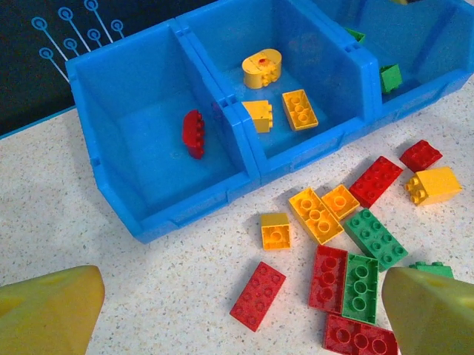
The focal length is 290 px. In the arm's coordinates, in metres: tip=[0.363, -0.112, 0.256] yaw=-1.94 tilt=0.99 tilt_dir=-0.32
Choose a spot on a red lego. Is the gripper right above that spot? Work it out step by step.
Red lego: pixel (252, 305)
Spot straight below the gripper: (260, 321)
Gap right in the image ≈ -0.007 m
Gap up in the image ≈ 0.015 m
Image right, in the arm's axes = (cos(yaw), sin(yaw)) = (cos(-1.94), sin(-1.94)) = (-0.361, -0.933)
Image up, in the arm's axes = (-sin(yaw), cos(yaw)) = (0.933, -0.361)
Move = gap right × image right + gap up × image up = -0.007 × (-0.361, -0.933) + 0.015 × (0.933, -0.361) = (0.017, 0.001) m
New position = tip + move = (0.363, -0.112) + (0.017, 0.001) = (0.380, -0.111) m
Length of the move = √(0.017² + 0.001²) = 0.017 m
Lined up (within 0.02 m)? 0.017 < 0.02, so yes
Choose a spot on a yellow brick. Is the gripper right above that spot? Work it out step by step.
Yellow brick: pixel (301, 117)
Spot straight below the gripper: (260, 321)
Gap right in the image ≈ 0.064 m
Gap up in the image ≈ 0.250 m
Image right, in the arm's axes = (cos(yaw), sin(yaw)) = (cos(-1.94), sin(-1.94)) = (-0.361, -0.933)
Image up, in the arm's axes = (-sin(yaw), cos(yaw)) = (0.933, -0.361)
Move = gap right × image right + gap up × image up = 0.064 × (-0.361, -0.933) + 0.250 × (0.933, -0.361) = (0.210, -0.150) m
New position = tip + move = (0.363, -0.112) + (0.210, -0.150) = (0.573, -0.262) m
Length of the move = √(0.210² + (-0.150)²) = 0.258 m
Lined up (within 0.02 m)? 0.258 ≥ 0.02, so no
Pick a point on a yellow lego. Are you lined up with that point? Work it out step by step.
Yellow lego: pixel (430, 186)
Spot straight below the gripper: (260, 321)
Gap right in the image ≈ 0.195 m
Gap up in the image ≈ 0.133 m
Image right, in the arm's axes = (cos(yaw), sin(yaw)) = (cos(-1.94), sin(-1.94)) = (-0.361, -0.933)
Image up, in the arm's axes = (-sin(yaw), cos(yaw)) = (0.933, -0.361)
Move = gap right × image right + gap up × image up = 0.195 × (-0.361, -0.933) + 0.133 × (0.933, -0.361) = (0.054, -0.230) m
New position = tip + move = (0.363, -0.112) + (0.054, -0.230) = (0.417, -0.342) m
Length of the move = √(0.054² + (-0.230)²) = 0.236 m
Lined up (within 0.02 m)? 0.236 ≥ 0.02, so no
